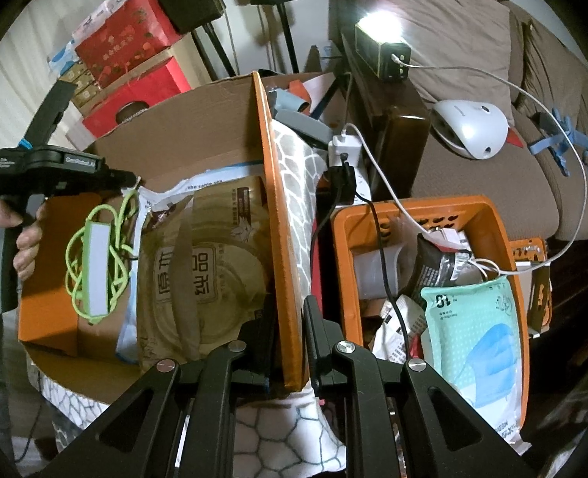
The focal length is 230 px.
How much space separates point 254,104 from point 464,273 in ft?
0.966

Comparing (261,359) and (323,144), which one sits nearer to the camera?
(261,359)

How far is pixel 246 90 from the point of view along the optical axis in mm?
192

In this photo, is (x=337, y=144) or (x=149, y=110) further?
(x=337, y=144)

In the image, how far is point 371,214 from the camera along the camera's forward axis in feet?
0.884

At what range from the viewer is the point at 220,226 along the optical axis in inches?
5.46

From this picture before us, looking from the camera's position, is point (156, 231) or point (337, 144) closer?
point (156, 231)

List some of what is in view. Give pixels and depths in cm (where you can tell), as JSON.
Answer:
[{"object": "orange basket", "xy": [495, 217]}, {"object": "tan printed bag", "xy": [206, 270], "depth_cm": 12.2}, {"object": "patterned grey cushion", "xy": [297, 172], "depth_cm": 25.3}, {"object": "mask pack", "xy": [476, 331], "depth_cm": 16.9}]

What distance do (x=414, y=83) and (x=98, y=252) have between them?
781 millimetres

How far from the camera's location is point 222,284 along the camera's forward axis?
0.395 ft

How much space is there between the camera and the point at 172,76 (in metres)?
0.411

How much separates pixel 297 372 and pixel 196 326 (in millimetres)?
64

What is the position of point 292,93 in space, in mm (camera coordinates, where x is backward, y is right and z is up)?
(-545, -1, 392)

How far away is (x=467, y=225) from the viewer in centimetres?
27.7

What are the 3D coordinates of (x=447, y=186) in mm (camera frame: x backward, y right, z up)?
(-390, 308, 105)

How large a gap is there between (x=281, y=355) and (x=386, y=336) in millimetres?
177

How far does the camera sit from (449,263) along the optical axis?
19.9 centimetres

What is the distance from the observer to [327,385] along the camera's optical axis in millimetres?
64
